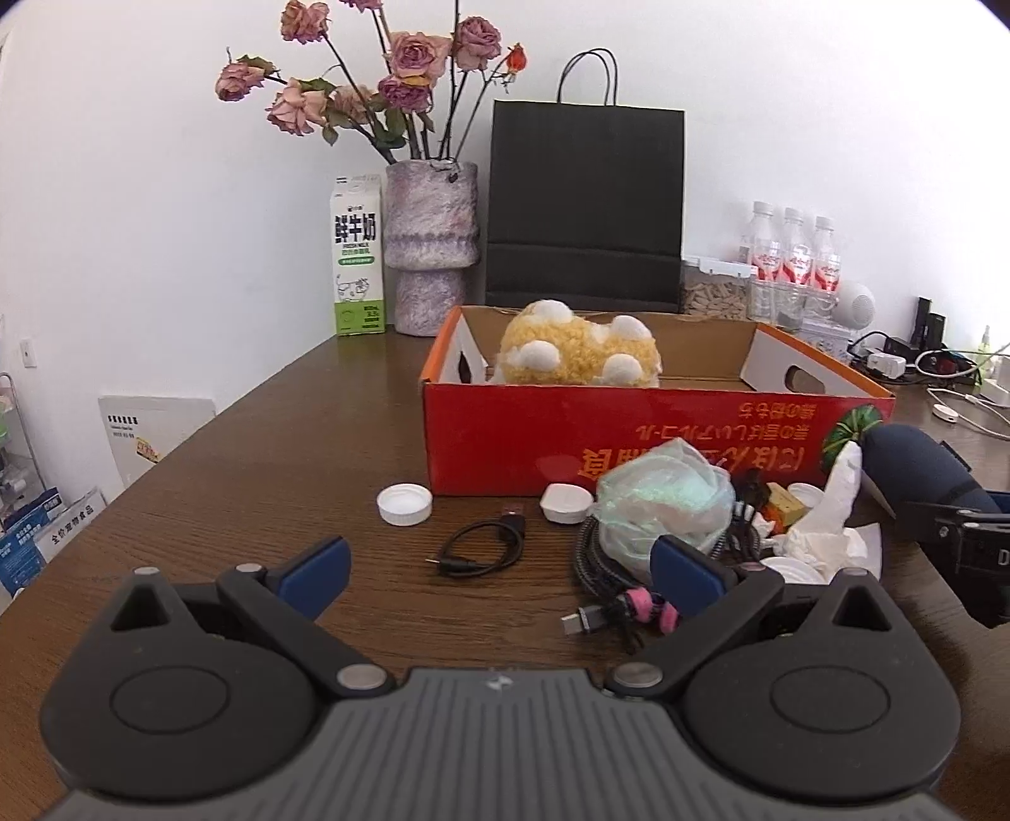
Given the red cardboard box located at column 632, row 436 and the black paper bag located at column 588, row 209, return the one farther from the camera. the black paper bag
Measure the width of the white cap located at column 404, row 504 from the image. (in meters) 0.030 meters
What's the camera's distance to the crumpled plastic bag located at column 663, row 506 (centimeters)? 18.1 centimeters
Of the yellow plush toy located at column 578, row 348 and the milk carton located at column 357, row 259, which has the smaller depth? the yellow plush toy
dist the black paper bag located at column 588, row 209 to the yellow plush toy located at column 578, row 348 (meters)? 0.356 meters
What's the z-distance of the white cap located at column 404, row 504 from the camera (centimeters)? 25.2 centimeters
